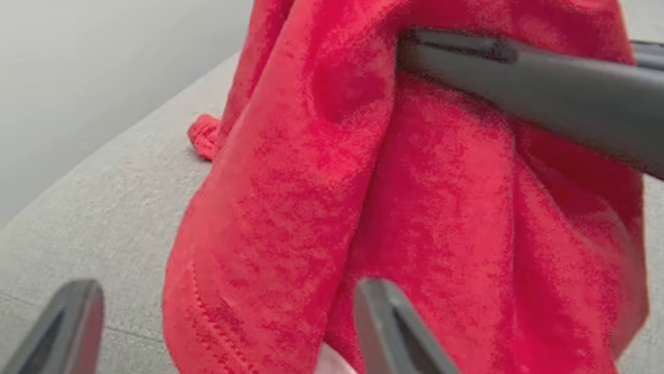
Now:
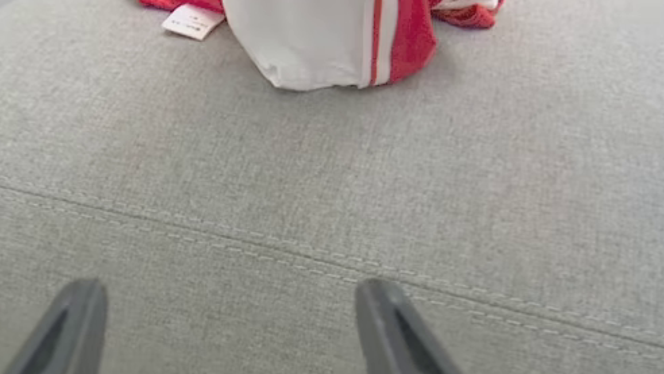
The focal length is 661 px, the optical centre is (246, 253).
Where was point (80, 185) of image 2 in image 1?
[146, 323]
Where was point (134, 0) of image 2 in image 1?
[195, 156]
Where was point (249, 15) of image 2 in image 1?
hidden
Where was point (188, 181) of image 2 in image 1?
hidden
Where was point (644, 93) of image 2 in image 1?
hidden
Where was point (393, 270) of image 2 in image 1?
out of view
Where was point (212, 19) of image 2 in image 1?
hidden
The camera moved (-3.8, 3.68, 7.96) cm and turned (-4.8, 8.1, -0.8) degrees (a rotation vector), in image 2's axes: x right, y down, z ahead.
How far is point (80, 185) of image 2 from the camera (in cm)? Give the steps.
Same point in image 1: (146, 323)
Lens distortion: small
With the camera's turn undone = (146, 323) rotated by (4.8, -8.1, 0.8) degrees = (48, 267)
Disparity in y = 267 - 185 = 82 px
Pixels from centre = 267 - 253 = 14 px
Depth = (focal length * move down - pixels from centre * move ahead) / disparity = (661 * 3.68 - 14 * 7.96) / 82 = (2432.48 - 111.44) / 82 = 2321.04 / 82 = 28.3 cm
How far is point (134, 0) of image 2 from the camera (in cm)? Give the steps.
Same point in image 1: (195, 156)
Lens distortion: small
With the camera's turn undone = (195, 156) rotated by (4.8, -8.1, 0.8) degrees = (99, 94)
Disparity in y = 94 - 0 = 94 px
Pixels from centre = 94 - 253 = -159 px
Depth = (focal length * move down - pixels from centre * move ahead) / disparity = (661 * 3.68 - (-159) * 7.96) / 94 = (2432.48 - (-1265.64)) / 94 = 3698.12 / 94 = 39.3 cm
